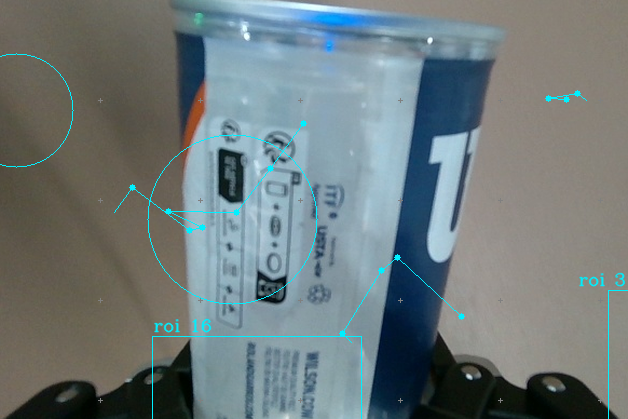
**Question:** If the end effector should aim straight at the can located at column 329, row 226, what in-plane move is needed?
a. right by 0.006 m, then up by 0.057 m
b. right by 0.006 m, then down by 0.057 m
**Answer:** a

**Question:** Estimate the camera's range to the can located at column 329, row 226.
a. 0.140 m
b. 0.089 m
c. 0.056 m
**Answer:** b

